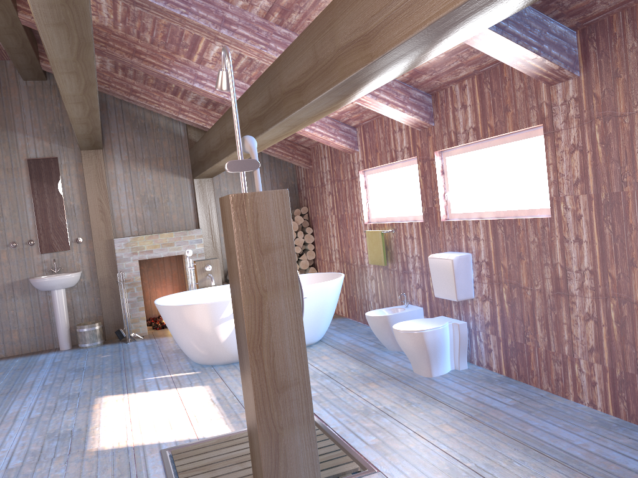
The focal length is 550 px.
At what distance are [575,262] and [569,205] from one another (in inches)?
13.6

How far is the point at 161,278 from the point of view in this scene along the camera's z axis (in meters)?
8.60

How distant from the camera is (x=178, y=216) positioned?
7.55 m

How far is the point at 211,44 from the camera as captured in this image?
484cm

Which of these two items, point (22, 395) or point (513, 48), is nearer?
point (513, 48)

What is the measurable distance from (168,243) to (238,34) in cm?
390

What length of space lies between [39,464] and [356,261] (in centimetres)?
389

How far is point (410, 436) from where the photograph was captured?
3.22 meters

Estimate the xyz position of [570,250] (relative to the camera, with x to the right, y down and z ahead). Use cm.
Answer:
(152, 7, 334)

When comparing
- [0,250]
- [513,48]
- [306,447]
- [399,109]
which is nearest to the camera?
[306,447]

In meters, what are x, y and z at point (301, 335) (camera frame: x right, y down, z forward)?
(-0.07, 0.42, 2.41)

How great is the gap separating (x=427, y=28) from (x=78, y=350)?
613cm

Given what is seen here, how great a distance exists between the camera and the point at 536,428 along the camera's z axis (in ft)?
10.3

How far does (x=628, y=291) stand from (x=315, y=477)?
6.35 feet

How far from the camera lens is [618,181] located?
2959mm

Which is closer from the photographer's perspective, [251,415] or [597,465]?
[251,415]

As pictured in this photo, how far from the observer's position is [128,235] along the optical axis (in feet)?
24.0

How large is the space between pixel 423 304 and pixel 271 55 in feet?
8.41

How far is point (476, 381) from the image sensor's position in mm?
4023

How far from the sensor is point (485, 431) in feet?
10.4

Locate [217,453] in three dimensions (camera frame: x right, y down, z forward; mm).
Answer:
(-602, 1269, 3266)

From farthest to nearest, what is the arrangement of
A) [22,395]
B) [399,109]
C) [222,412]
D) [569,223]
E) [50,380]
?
[50,380] > [22,395] > [399,109] > [222,412] > [569,223]
